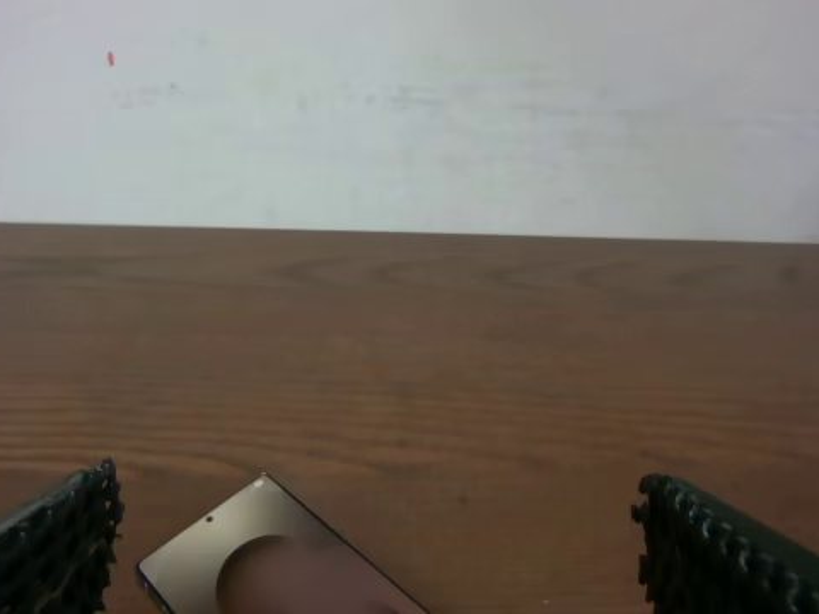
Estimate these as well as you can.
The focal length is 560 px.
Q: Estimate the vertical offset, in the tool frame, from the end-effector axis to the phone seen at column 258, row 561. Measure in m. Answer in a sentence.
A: Jog 0.144 metres down.
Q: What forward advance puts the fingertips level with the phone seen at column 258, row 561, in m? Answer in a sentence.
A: That'd be 0.106 metres.
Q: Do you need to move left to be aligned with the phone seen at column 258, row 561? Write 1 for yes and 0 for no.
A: 1
